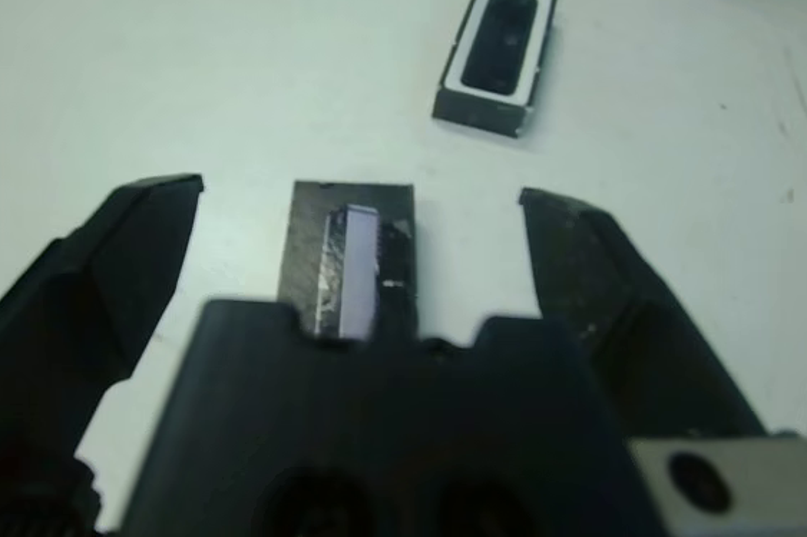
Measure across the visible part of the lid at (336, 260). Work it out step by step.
Real size: about 5.7 cm
Opposite edges: (283, 259), (414, 263)
Size in the image = sqrt((414 - 283)^2 + (263 - 259)^2) = 131 px
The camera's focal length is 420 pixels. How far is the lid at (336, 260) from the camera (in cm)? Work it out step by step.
Distance = focal length * real size / size in the image = 420 * 5.7 / 131 = 18.3 cm
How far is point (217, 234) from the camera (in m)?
0.22
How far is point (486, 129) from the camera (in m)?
0.25
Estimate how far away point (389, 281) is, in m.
0.18
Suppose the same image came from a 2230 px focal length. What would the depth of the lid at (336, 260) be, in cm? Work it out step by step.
Distance = focal length * real size / size in the image = 2230 * 5.7 / 131 = 97.0 cm
